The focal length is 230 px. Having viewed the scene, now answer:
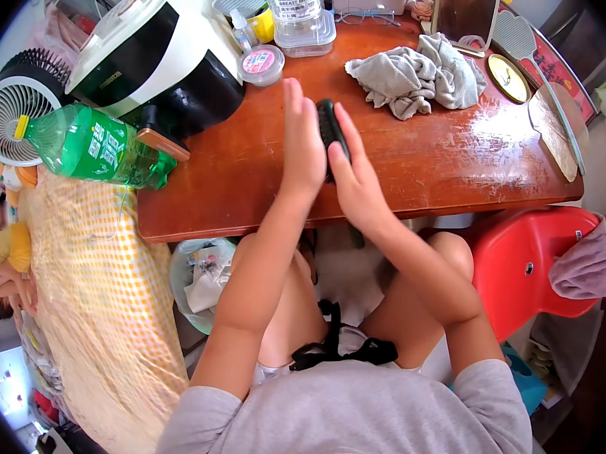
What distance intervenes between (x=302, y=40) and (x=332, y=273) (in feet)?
2.212

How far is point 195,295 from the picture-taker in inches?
23.26

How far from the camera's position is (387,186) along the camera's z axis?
0.346m

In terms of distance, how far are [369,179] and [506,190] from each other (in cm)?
32.1

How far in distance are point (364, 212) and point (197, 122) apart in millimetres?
345

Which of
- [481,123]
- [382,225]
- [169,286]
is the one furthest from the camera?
[169,286]

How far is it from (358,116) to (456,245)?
0.876 feet

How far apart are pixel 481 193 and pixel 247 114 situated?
446 mm

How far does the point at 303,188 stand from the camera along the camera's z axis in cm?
24.7

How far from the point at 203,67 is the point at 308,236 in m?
0.576

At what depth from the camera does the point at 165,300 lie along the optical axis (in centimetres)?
52.2

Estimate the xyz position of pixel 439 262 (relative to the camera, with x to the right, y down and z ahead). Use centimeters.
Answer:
(17.1, 4.5, 25.4)

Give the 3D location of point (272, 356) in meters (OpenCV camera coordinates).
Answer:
(-0.062, 0.264, 0.420)

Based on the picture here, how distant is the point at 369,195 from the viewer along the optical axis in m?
0.243

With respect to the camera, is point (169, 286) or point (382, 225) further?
point (169, 286)

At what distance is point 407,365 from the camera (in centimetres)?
40.4

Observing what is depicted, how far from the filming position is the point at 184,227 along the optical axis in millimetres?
397

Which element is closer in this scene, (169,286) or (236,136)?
(236,136)

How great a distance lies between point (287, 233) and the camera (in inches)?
10.61

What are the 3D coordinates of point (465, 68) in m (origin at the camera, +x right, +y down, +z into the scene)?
(0.295, -0.287, 0.268)

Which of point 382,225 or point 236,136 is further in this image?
point 236,136

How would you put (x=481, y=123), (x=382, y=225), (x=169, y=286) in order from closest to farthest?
(x=382, y=225), (x=481, y=123), (x=169, y=286)

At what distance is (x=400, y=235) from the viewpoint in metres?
0.249
